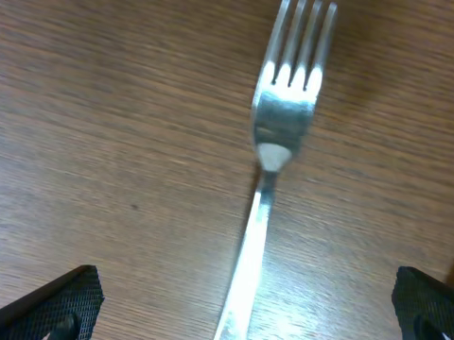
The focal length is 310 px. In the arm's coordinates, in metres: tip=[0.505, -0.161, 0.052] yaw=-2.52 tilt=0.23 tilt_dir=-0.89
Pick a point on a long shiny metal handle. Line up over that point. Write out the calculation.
Long shiny metal handle: at (233, 326)
Where the gripper would land: (245, 216)
Error right in the picture ≈ -0.007 m
Error up in the picture ≈ -0.063 m
Picture right, in the arm's axes = (cos(yaw), sin(yaw)) = (cos(-2.52), sin(-2.52)) = (-0.813, -0.582)
Picture up, in the arm's axes = (-sin(yaw), cos(yaw)) = (0.582, -0.813)
Move = error right × picture right + error up × picture up = -0.007 × (-0.813, -0.582) + (-0.063) × (0.582, -0.813) = (-0.031, 0.055) m
New position = tip + move = (0.505, -0.161) + (-0.031, 0.055) = (0.474, -0.106) m
Length of the move = √((-0.031)² + 0.055²) = 0.063 m
Lined up already (within 0.02 m)? 0.063 ≥ 0.02, so no
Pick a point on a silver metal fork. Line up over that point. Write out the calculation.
Silver metal fork: at (289, 81)
Where the gripper would land: (245, 216)
Error right in the picture ≈ 0.019 m
Error up in the picture ≈ 0.064 m
Picture right, in the arm's axes = (cos(yaw), sin(yaw)) = (cos(-2.52), sin(-2.52)) = (-0.813, -0.582)
Picture up, in the arm's axes = (-sin(yaw), cos(yaw)) = (0.582, -0.813)
Move = error right × picture right + error up × picture up = 0.019 × (-0.813, -0.582) + 0.064 × (0.582, -0.813) = (0.022, -0.063) m
New position = tip + move = (0.505, -0.161) + (0.022, -0.063) = (0.527, -0.224) m
Length of the move = √(0.022² + (-0.063)²) = 0.067 m
Lined up already (within 0.02 m)? 0.067 ≥ 0.02, so no
